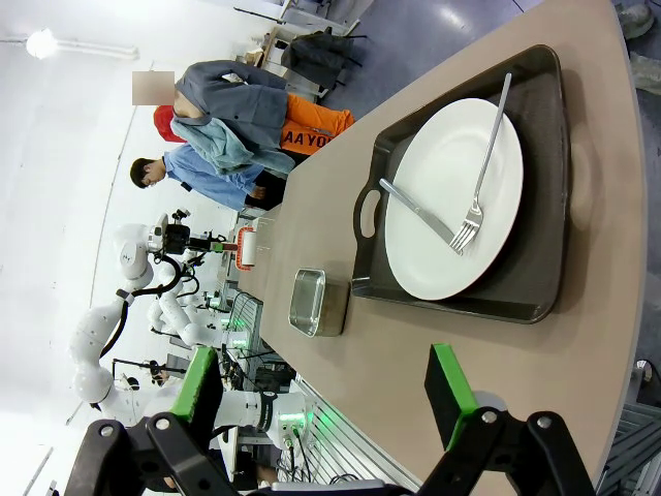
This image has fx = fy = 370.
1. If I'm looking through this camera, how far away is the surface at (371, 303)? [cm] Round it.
61 centimetres.
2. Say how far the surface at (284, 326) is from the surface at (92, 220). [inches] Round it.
It comes to 165 inches.
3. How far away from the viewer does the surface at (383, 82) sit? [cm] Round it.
253 centimetres or so.
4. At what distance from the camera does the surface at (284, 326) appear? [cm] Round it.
103 centimetres, roughly.
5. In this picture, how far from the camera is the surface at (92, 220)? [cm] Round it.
Looks like 402 centimetres.
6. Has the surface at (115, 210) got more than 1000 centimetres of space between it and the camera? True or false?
false
